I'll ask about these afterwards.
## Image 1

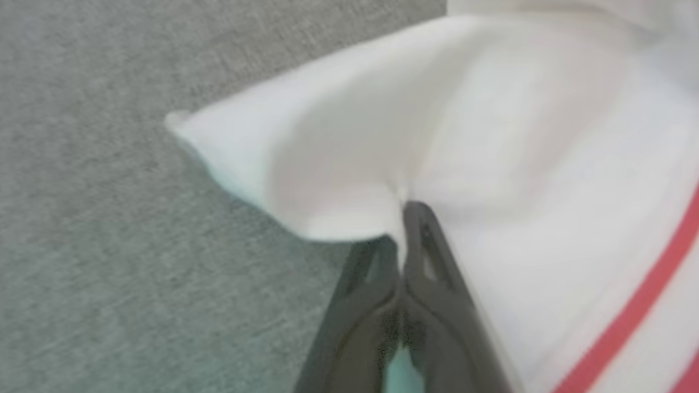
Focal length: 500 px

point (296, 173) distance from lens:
4 inches.
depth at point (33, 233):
5 inches.
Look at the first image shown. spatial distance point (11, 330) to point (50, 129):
2 inches.
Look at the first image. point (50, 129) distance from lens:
5 inches.
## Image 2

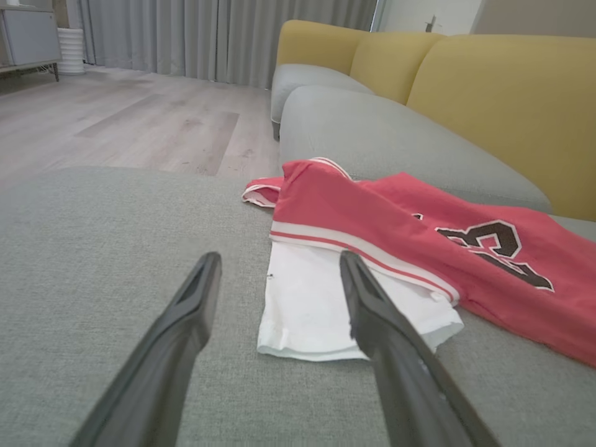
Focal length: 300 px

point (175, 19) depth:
117 inches.
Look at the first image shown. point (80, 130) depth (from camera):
5 inches.
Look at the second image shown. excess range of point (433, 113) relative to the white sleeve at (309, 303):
44 inches.
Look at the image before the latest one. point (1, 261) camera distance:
4 inches.
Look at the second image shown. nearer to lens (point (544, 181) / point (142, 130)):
Point (544, 181).
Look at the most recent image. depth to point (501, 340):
9 inches.
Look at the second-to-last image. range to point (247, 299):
4 inches.
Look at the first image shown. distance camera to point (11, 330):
4 inches.
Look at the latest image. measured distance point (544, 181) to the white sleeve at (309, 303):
33 inches.
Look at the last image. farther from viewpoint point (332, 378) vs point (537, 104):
Point (537, 104).
